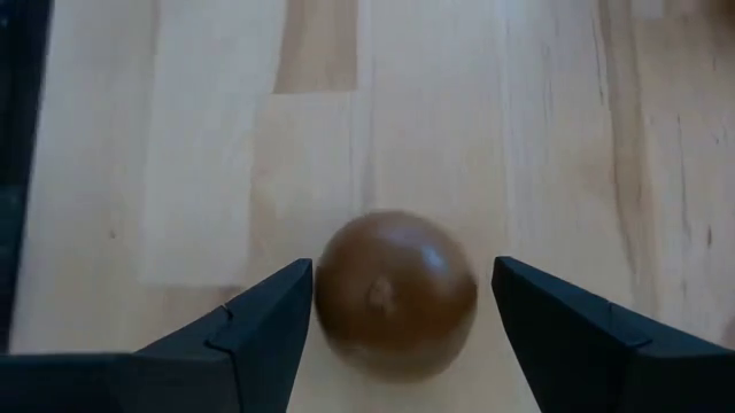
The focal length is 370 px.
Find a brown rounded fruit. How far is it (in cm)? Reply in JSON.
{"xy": [396, 291], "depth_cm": 8.5}
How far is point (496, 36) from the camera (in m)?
0.128
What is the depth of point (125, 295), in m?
0.133
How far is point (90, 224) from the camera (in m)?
0.139
